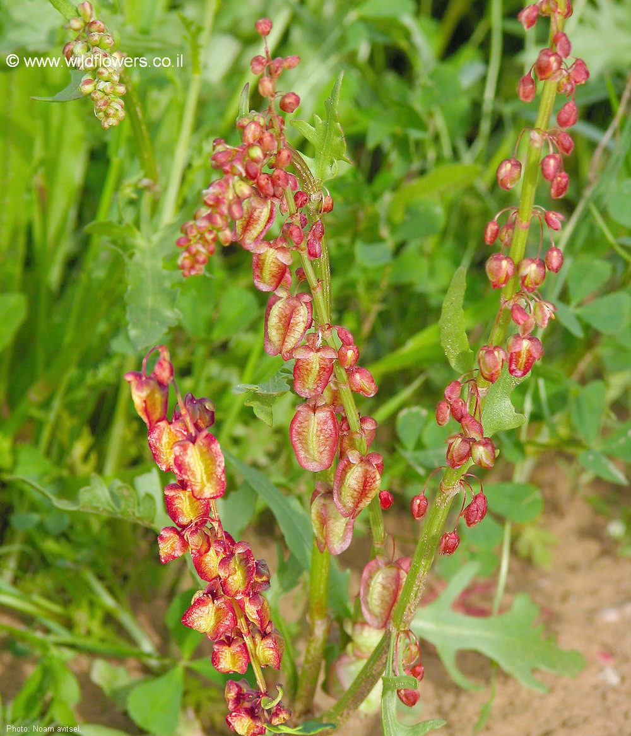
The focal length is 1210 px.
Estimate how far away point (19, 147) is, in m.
0.28
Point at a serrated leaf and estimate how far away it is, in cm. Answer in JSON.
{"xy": [493, 637], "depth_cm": 23.4}
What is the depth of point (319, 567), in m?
0.19
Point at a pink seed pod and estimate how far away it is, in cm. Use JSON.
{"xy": [314, 436], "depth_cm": 17.3}
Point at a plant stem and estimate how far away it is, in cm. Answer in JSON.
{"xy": [315, 630], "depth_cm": 20.0}
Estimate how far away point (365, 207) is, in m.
0.28
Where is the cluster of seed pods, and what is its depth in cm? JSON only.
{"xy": [291, 306], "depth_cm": 16.5}
